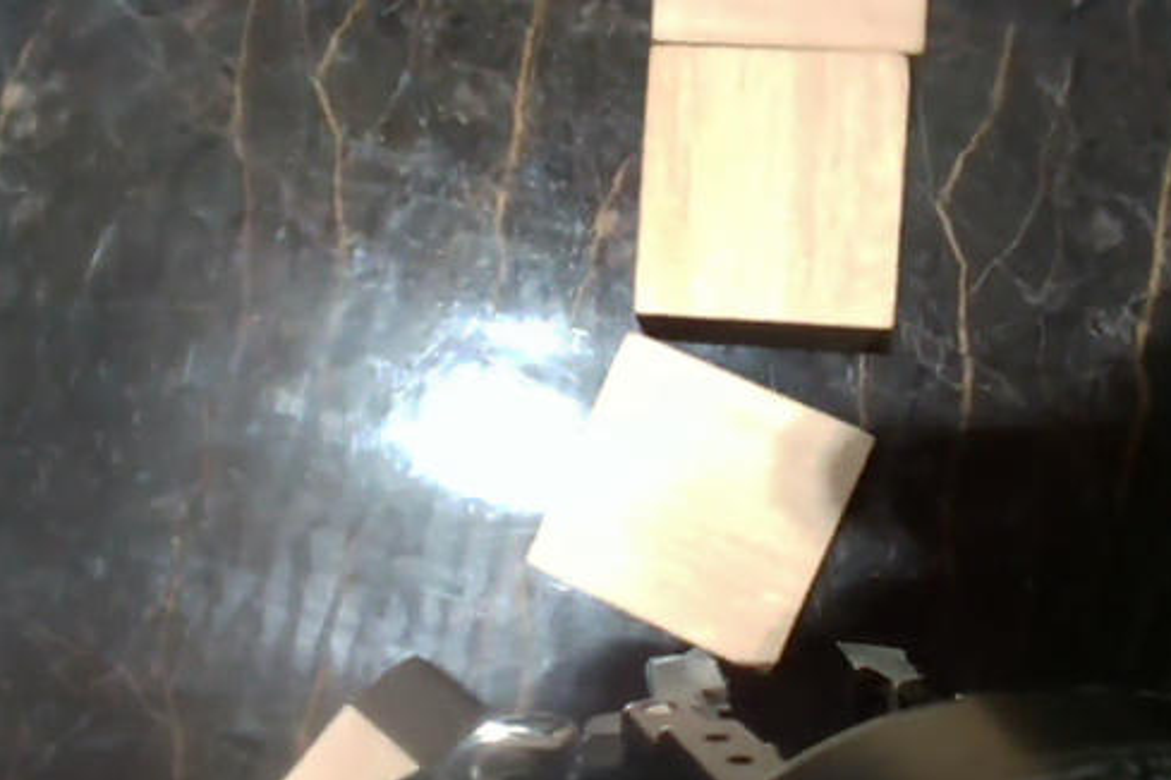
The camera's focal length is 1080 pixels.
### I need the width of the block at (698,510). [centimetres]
4.9 cm.

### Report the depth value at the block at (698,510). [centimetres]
20.0 cm.

